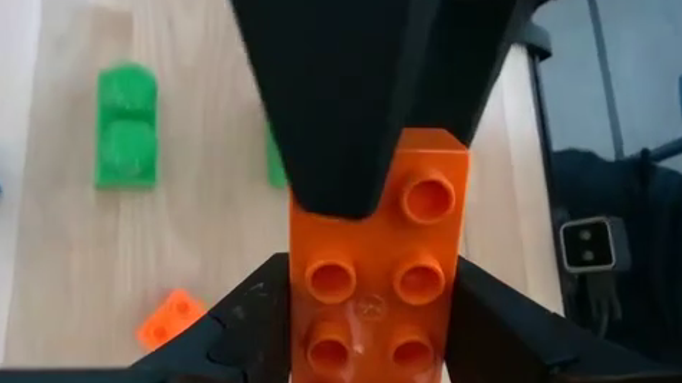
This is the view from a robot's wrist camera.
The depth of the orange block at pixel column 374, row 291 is 8.5 cm.
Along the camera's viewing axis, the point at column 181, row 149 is 27.4 cm out.
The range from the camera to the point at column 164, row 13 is 29.0 cm.
